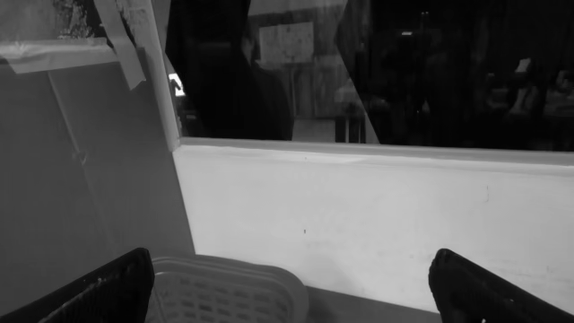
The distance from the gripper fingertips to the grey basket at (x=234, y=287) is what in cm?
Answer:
38.9
